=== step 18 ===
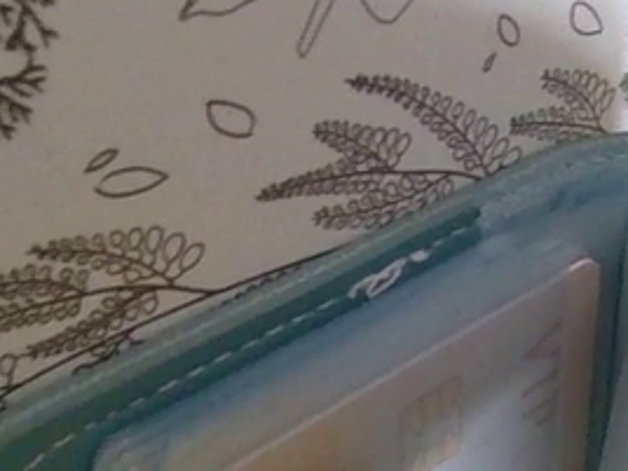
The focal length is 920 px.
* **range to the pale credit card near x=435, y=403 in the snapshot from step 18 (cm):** 9.6
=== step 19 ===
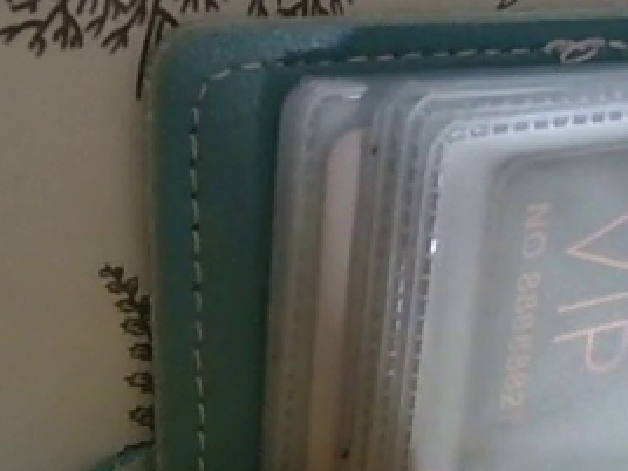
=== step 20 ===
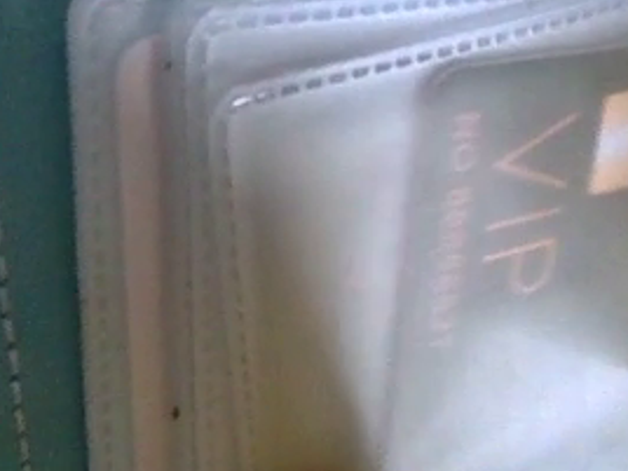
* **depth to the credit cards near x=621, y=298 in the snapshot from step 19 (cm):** 9.2
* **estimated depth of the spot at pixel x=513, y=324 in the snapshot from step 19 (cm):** 8.6
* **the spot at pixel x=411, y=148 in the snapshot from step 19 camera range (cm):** 7.6
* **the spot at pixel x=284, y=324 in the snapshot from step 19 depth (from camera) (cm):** 8.6
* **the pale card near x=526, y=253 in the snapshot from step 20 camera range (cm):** 9.3
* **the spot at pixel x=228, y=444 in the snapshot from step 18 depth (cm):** 8.2
